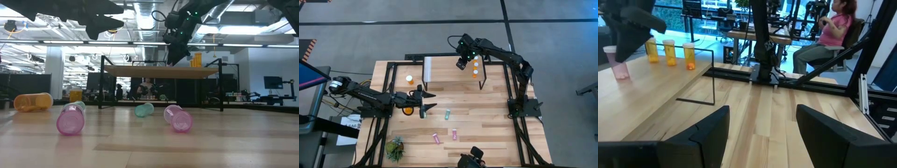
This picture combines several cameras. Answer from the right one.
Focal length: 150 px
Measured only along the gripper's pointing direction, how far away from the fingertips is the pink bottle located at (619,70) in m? 0.186 m
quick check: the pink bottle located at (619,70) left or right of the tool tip left
